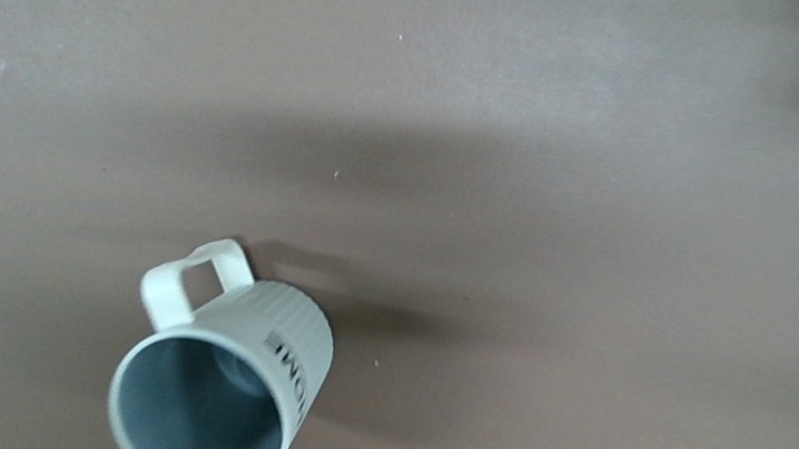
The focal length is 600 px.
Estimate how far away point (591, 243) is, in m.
0.314
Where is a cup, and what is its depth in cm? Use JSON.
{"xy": [213, 394], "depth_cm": 32.8}
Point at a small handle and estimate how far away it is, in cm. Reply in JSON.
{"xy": [168, 309], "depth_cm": 26.9}
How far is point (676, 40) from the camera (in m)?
0.286
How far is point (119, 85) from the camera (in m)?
0.321
